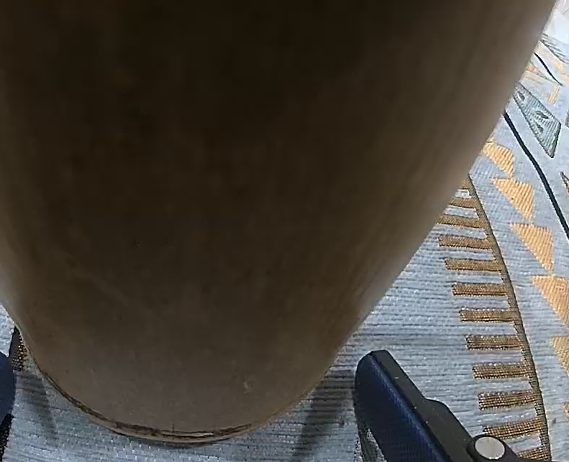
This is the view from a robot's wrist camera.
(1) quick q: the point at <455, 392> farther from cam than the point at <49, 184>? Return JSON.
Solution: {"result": true}
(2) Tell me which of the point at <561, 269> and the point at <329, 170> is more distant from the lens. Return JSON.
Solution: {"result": "point at <561, 269>"}
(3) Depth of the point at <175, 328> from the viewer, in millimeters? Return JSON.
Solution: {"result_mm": 63}
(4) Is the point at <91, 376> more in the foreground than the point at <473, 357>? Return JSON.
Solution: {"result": true}
